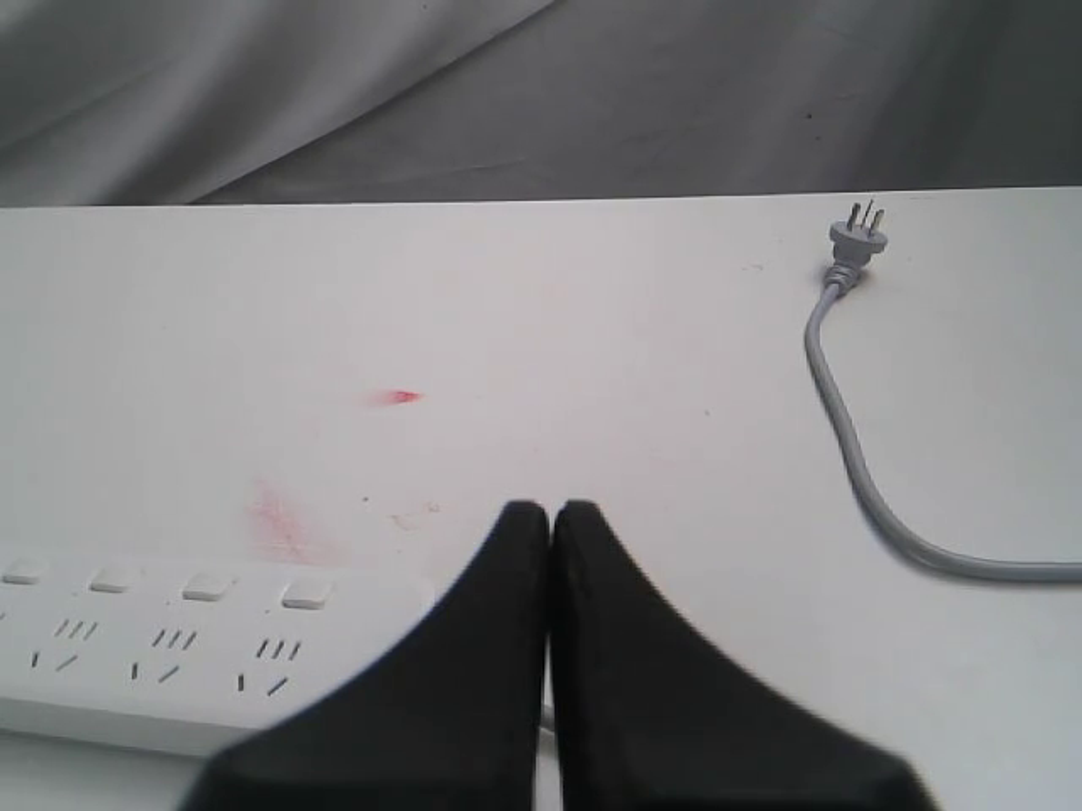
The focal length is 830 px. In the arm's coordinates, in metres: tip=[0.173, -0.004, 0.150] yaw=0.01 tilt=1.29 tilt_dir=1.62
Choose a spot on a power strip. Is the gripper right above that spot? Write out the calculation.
Power strip: pixel (171, 649)
Going straight down, the gripper lands: below the picture
Gap right in the picture ≈ -0.153 m
Gap up in the picture ≈ 0.110 m
Picture right, in the arm's axes = (cos(yaw), sin(yaw)) = (cos(0.01), sin(0.01)) = (1.000, 0.010)
Picture up, in the arm's axes = (-sin(yaw), cos(yaw)) = (-0.010, 1.000)
Move = gap right × picture right + gap up × picture up = -0.153 × (1.000, 0.010) + 0.110 × (-0.010, 1.000) = (-0.154, 0.108) m
Target = tip + move = (0.173, -0.004) + (-0.154, 0.108) = (0.019, 0.104) m
Distance to move = √((-0.154)² + 0.108²) = 0.188 m
Lined up (within 0.02 m)? 0.188 ≥ 0.02, so no
